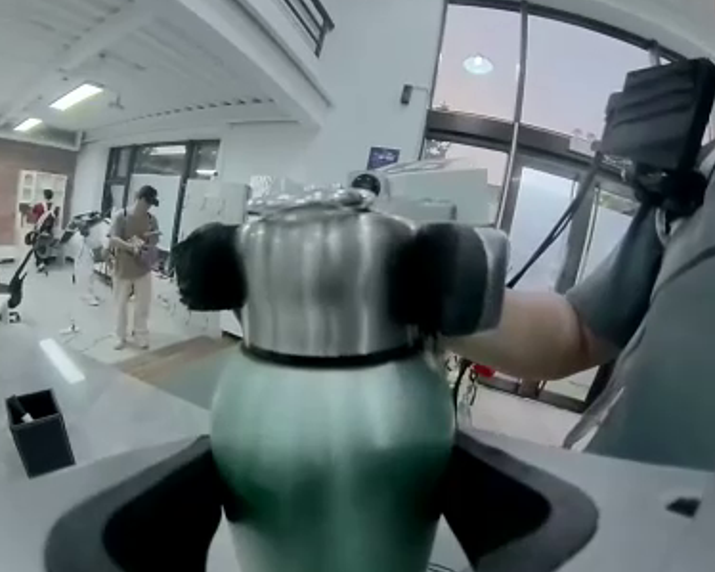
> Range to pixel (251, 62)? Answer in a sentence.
Its depth is about 1.73 m.
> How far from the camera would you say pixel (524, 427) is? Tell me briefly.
Depth: 2.26 m.
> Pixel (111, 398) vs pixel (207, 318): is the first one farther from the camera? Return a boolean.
False
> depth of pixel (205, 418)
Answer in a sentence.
It's about 0.56 m away.
